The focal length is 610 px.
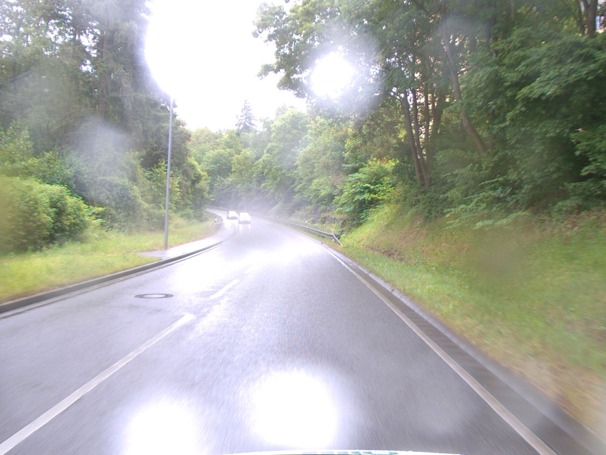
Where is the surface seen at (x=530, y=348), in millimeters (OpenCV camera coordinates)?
(2548, 1288, 6800)

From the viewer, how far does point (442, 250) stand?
23019mm

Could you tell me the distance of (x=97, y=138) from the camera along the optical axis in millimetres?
52856

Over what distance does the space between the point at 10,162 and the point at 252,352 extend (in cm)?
3160

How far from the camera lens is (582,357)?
6.24m

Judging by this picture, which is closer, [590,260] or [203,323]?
[203,323]

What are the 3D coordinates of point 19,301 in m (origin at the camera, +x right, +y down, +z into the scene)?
(-4.91, 1.22, 10.71)

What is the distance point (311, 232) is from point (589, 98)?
138 feet

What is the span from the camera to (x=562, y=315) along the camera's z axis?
344 inches

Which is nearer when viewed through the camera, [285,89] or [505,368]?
[505,368]

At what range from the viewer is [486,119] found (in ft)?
74.8

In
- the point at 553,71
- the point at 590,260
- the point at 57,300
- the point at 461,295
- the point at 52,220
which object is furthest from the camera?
the point at 52,220

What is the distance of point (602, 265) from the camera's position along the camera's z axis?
12.0 m

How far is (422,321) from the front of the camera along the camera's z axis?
983cm

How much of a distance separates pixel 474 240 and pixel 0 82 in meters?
41.2

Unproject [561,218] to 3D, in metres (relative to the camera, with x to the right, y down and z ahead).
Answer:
(7.22, -0.23, 16.94)

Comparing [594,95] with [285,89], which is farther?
[285,89]

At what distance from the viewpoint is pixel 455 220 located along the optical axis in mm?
23041

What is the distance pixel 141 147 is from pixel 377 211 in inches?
844

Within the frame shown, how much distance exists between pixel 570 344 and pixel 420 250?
60.5ft

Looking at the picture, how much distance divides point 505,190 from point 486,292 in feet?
23.1

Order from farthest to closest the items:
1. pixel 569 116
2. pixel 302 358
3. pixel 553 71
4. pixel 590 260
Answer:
pixel 569 116 → pixel 553 71 → pixel 590 260 → pixel 302 358

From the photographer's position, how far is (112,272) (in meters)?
16.1
